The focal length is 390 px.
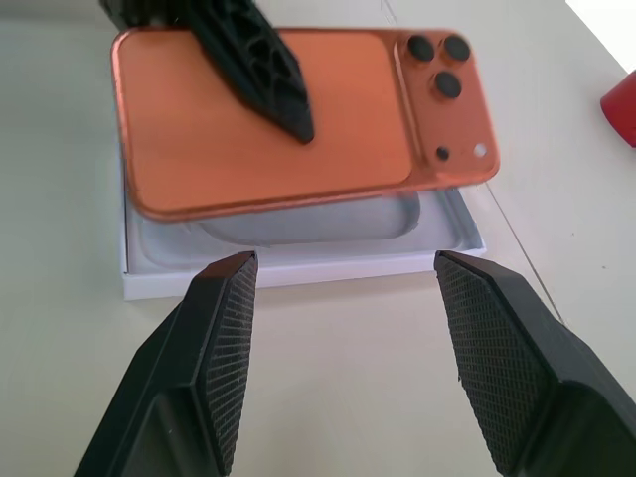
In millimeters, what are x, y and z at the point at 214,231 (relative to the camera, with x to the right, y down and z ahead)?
(-47, -4, 186)

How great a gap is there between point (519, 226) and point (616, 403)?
251mm

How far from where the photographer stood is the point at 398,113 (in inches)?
6.65

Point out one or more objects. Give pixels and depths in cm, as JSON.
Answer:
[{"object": "thin white insert", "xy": [299, 270], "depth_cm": 18.5}]

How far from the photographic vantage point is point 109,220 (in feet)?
0.56

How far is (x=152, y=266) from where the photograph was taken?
16.6cm

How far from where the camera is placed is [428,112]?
17.2 cm

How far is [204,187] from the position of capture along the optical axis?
0.446 ft

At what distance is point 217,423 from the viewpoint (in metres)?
0.06

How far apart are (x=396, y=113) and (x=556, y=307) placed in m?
0.17

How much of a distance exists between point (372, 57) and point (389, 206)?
0.09 metres

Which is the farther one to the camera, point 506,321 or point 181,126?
point 181,126

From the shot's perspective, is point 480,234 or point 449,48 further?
point 480,234

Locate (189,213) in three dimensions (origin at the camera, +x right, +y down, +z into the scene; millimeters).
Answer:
(-42, -9, 134)

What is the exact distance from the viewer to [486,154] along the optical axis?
17.9 centimetres

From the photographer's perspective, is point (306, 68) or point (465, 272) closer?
point (465, 272)

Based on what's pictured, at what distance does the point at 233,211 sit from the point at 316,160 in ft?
0.12

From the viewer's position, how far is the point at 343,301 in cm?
19.1
